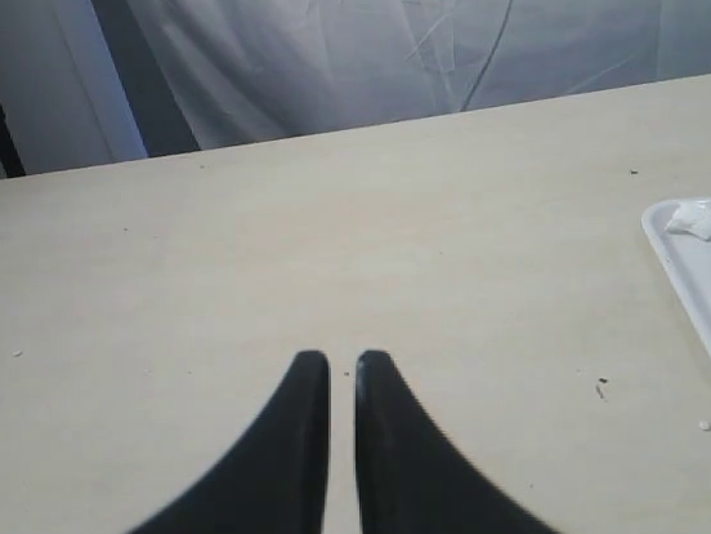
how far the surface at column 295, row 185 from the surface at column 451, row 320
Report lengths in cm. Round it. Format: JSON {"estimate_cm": 25}
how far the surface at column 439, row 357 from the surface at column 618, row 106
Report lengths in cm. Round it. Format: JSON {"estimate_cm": 40}
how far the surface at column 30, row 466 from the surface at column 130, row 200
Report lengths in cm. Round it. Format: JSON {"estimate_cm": 32}
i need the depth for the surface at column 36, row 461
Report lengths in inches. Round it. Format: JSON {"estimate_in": 14}
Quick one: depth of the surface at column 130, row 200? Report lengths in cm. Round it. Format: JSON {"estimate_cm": 62}
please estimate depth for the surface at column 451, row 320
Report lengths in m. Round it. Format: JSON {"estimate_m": 0.41}
